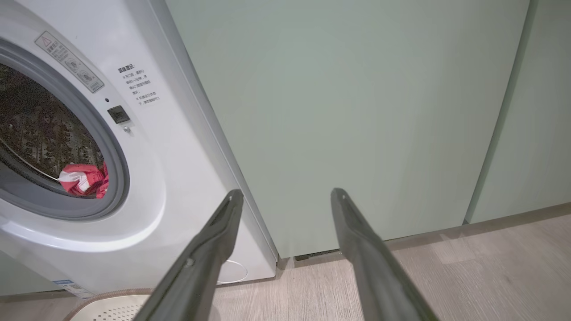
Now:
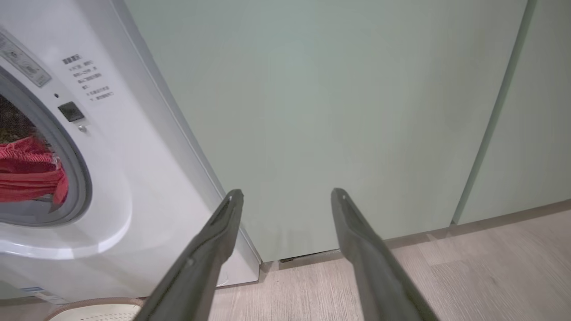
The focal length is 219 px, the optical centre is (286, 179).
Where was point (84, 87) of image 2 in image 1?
[134, 93]
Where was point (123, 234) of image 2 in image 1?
[154, 228]
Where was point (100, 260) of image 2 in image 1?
[128, 253]
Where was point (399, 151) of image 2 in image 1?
[411, 150]
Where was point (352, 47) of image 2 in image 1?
[367, 56]
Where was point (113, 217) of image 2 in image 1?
[146, 211]
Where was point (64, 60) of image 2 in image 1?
[119, 69]
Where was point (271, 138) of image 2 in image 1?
[293, 138]
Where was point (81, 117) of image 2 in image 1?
[127, 119]
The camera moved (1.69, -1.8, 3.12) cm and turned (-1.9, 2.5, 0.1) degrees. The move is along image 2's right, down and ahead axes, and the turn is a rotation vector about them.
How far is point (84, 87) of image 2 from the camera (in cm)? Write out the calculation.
In image 1: (134, 93)
Lens distortion: too large to triangulate
Depth by eye ≈ 23.6 cm
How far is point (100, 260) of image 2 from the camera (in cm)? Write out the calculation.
In image 1: (128, 253)
Lens distortion: too large to triangulate
Depth by eye ≈ 44.8 cm
